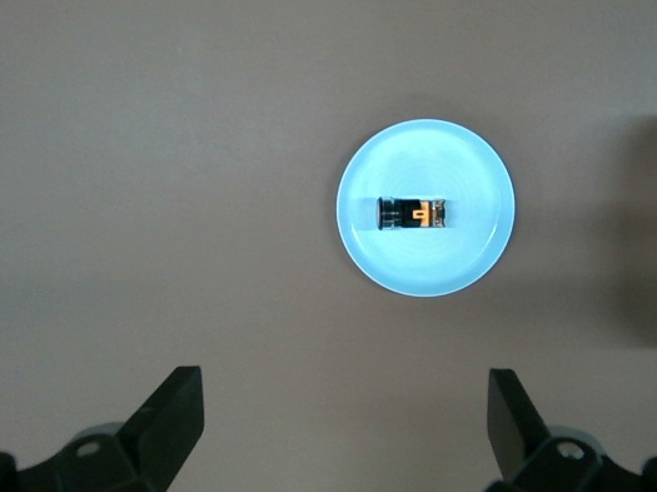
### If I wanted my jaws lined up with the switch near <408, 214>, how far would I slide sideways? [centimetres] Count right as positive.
4.2

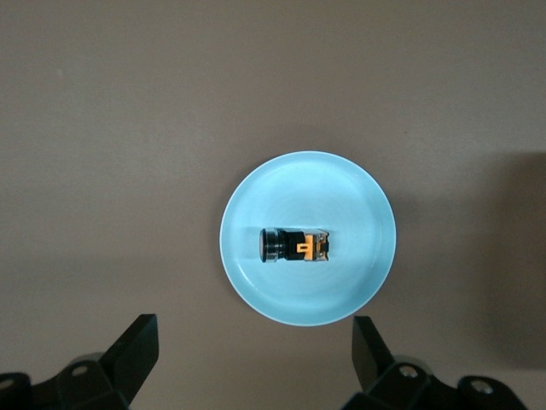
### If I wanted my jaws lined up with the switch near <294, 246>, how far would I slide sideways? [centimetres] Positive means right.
2.9

